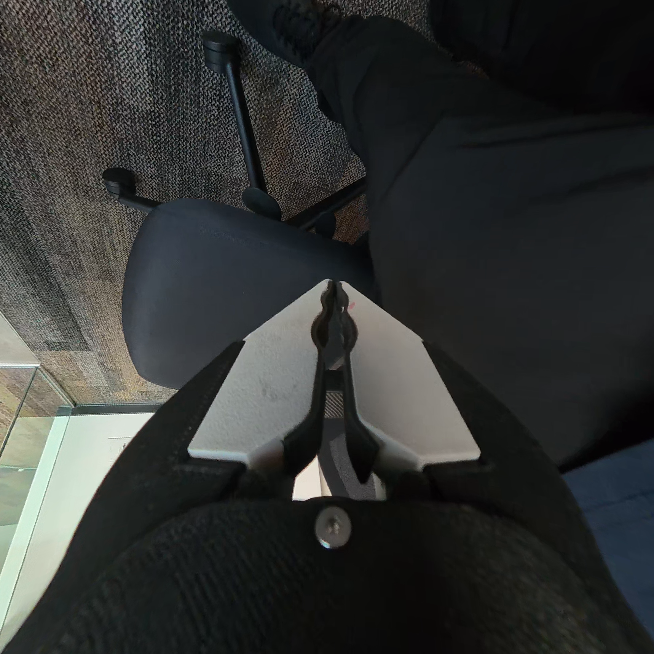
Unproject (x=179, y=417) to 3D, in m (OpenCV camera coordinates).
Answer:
(-0.034, 0.021, 0.074)

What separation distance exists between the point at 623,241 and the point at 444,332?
0.10 metres

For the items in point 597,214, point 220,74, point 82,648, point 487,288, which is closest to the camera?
point 82,648

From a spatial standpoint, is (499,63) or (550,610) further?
(499,63)

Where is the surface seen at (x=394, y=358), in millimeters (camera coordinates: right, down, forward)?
(20, 9, 89)

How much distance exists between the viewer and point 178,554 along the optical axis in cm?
4.9

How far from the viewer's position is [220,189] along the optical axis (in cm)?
81.5

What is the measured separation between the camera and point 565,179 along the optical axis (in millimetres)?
160

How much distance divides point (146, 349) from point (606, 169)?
644 millimetres

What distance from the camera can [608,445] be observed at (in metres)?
0.15

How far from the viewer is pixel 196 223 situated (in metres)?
0.36

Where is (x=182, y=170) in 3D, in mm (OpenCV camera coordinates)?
(-357, -392, 758)

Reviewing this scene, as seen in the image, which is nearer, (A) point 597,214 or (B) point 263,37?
(A) point 597,214

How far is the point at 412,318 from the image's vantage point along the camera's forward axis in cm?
23.4

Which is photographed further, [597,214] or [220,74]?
[220,74]

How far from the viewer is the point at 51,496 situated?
65.68 inches

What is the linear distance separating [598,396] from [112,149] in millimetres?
942

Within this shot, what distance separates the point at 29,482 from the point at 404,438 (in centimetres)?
230.0

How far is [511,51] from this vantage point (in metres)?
0.34

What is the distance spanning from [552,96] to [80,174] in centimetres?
93.9

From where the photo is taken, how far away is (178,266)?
411 mm

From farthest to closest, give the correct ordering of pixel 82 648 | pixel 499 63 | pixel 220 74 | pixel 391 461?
pixel 220 74
pixel 499 63
pixel 391 461
pixel 82 648

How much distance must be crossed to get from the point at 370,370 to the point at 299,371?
20 mm
